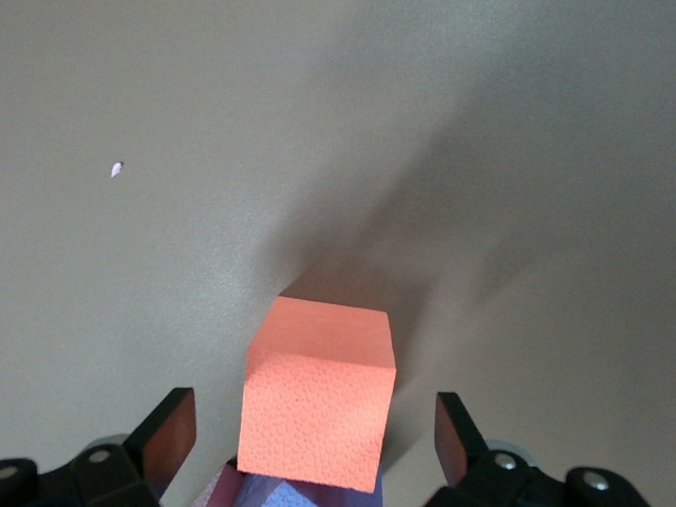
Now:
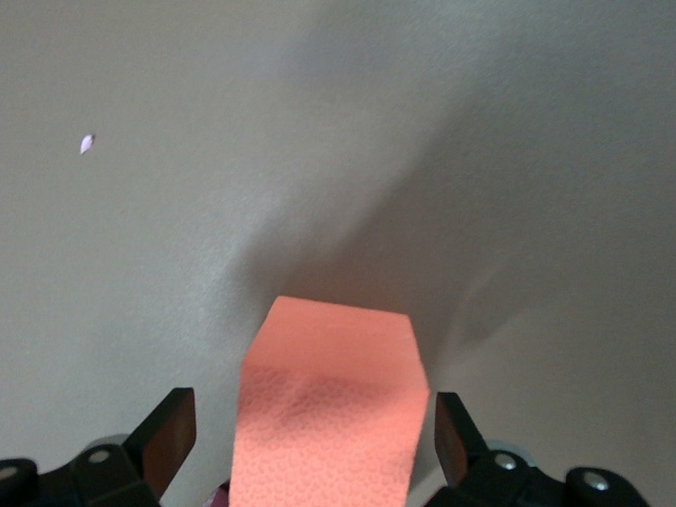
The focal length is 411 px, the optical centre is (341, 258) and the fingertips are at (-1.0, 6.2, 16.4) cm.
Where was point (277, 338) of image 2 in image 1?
[275, 330]
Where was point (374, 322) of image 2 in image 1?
[357, 318]
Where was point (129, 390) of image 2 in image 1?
[149, 378]
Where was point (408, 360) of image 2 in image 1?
[383, 347]
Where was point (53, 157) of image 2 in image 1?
[87, 181]
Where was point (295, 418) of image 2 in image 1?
[290, 392]
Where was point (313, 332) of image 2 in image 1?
[305, 325]
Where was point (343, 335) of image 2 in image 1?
[331, 327]
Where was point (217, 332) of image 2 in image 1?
[225, 327]
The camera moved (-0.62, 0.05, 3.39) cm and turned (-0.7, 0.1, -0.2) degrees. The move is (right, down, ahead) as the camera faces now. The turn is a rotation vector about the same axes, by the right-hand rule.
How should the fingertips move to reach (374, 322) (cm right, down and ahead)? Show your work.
Same point in image 1: (357, 318)
Lens distortion: small
Without the rotation = (357, 318) rotated by (0.7, -0.1, 0.2) degrees = (356, 313)
Parallax in x = 356 - 374 = -18 px
Pixels from centre = 356 - 341 = 15 px
Depth = (focal length × move right - pixels from centre × move ahead) / parallax = (411 × (-0.62) - 15 × 3.39) / (-18) = (-254.82 - 50.85) / (-18) = -305.67 / (-18) = 17.0 cm
Right of the camera = (x - centre x) × depth / focal length = (374 - 341) × 17.0 / 411 = 1.4 cm
Down from the camera = (y - centre y) × depth / focal length = (322 - 258) × 17.0 / 411 = 2.6 cm
From the fingertips = (right, down, depth) - fingertips = (1.4, 2.6, 17.0) - (-1.0, 6.2, 16.4) = (2.4, -3.6, 0.6) cm
If I closed now, would that point be between the fingertips? no
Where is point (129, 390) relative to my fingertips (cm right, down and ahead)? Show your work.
Same point in image 1: (149, 378)
Lens distortion: small
Without the rotation = (149, 378) rotated by (0.7, -0.1, 0.2) degrees = (148, 372)
Parallax in x = 148 - 129 = 19 px
Pixels from centre = 148 - 341 = -193 px
Depth = (focal length × move right - pixels from centre × move ahead) / parallax = (411 × (-0.62) - (-193) × 3.39) / 19 = (-254.82 - (-654.27)) / 19 = 399.45 / 19 = 21.0 cm
Right of the camera ≈ -11.0 cm
Down from the camera ≈ 6.8 cm
From the fingertips = (right, down, depth) - fingertips = (-11.0, 6.8, 21.0) - (-1.0, 6.2, 16.4) = (-10.0, 0.6, 4.6) cm
If I closed now, would that point be between the fingertips? no
